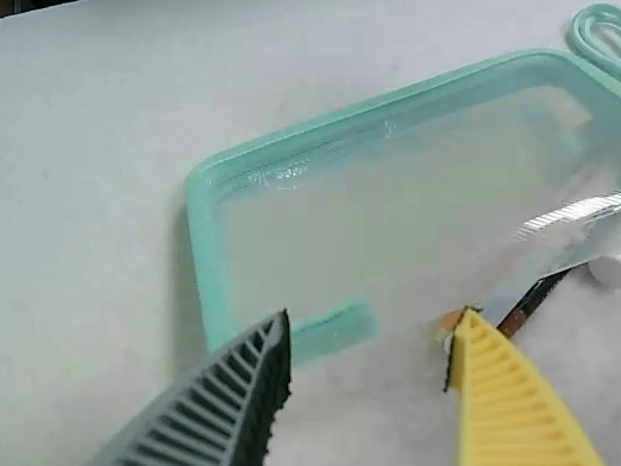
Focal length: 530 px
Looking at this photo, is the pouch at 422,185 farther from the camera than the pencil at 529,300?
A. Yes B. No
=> A
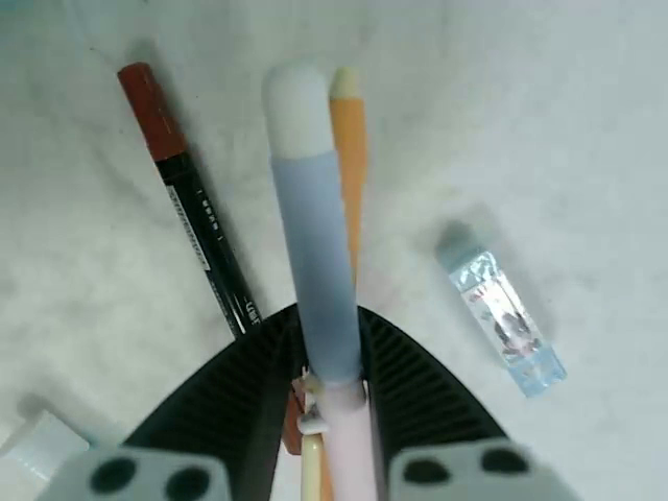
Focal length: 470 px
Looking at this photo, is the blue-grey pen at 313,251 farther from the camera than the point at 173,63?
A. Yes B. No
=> B
